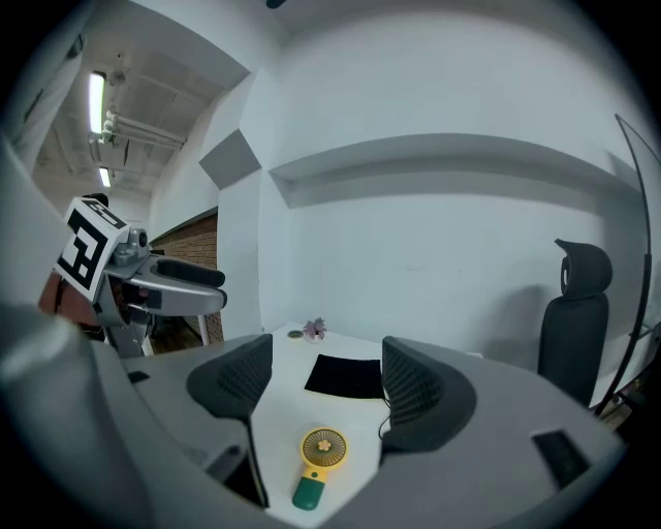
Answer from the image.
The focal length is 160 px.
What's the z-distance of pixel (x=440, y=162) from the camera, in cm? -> ~46.4 centimetres
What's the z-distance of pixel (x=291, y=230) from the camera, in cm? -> ~77.2 centimetres
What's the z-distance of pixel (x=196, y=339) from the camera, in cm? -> ~155.4 centimetres
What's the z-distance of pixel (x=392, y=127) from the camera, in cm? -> ~39.3 centimetres
